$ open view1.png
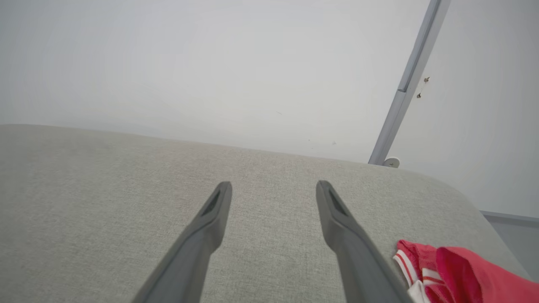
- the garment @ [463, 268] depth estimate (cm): 16.7
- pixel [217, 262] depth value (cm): 20.7
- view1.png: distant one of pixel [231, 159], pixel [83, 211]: pixel [231, 159]
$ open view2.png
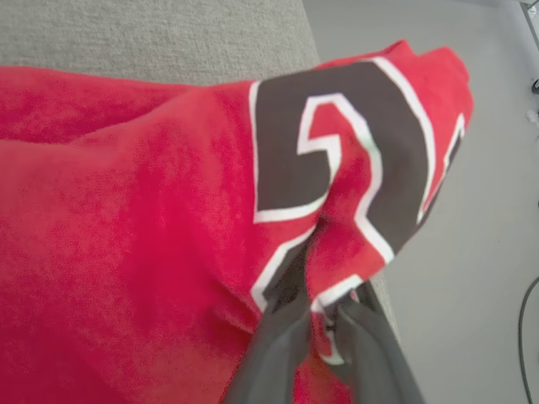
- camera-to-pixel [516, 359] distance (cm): 60.7
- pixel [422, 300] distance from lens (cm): 58.3
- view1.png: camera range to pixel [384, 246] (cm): 24.1
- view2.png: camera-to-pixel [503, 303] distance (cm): 62.9
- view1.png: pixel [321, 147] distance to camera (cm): 55.9
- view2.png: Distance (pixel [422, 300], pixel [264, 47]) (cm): 51.6
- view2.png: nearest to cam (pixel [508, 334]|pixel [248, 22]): pixel [248, 22]
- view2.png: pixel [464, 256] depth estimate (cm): 63.0
